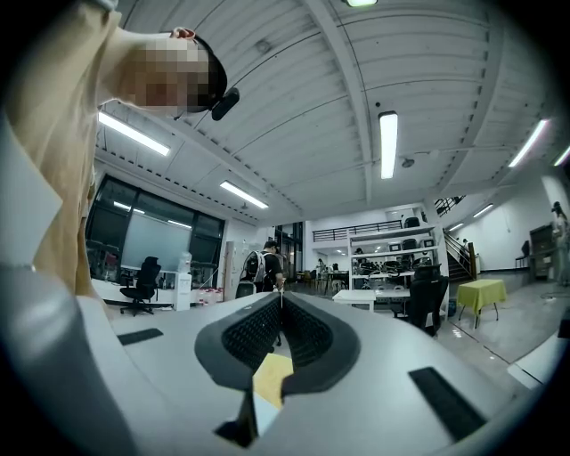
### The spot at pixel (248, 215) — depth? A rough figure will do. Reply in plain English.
Seen from the camera, the spot at pixel (248, 215) lies at a depth of 4.6 m.

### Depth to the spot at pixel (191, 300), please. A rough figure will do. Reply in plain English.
The spot at pixel (191, 300) has a depth from the camera of 2.7 m.

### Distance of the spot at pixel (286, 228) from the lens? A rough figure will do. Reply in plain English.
In this image, the depth of the spot at pixel (286, 228) is roughly 6.4 m.

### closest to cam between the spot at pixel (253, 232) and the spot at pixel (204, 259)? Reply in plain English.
Checking the spot at pixel (253, 232) against the spot at pixel (204, 259), the one with less depth is the spot at pixel (204, 259).

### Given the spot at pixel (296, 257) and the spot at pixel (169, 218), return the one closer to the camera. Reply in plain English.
Comparing the spot at pixel (296, 257) and the spot at pixel (169, 218), the smaller distance from the camera belongs to the spot at pixel (169, 218).

